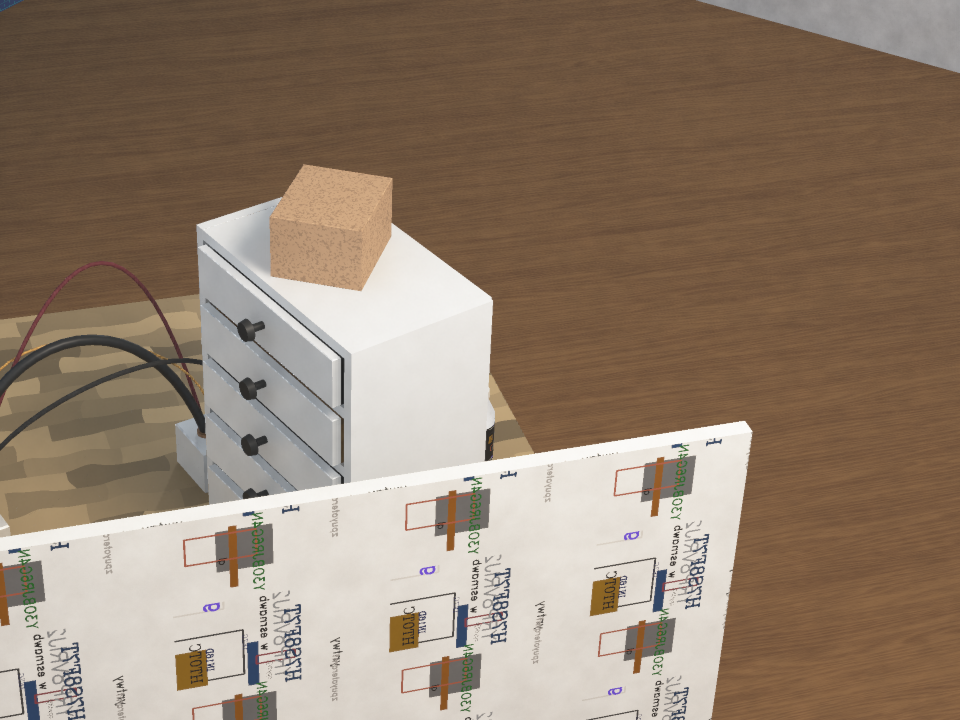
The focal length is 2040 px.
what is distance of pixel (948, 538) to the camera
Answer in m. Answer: 3.98 metres
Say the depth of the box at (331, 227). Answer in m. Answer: 2.34 metres
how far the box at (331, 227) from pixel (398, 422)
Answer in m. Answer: 0.24 metres
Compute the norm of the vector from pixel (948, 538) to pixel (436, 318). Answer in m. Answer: 1.94 metres
